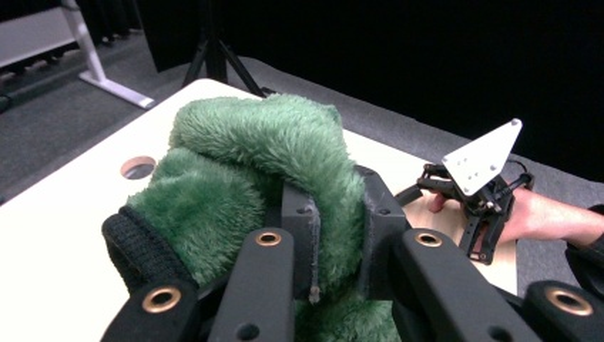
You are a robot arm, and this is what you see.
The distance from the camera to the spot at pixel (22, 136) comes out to 1.371 m.
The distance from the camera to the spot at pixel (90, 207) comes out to 0.390 m.
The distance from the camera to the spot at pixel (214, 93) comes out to 0.592 m.
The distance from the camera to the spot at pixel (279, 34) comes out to 1.586 m.
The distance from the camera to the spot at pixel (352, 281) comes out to 0.089 m.
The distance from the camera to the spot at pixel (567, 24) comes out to 0.974 m.
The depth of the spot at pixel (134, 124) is 0.506 m.
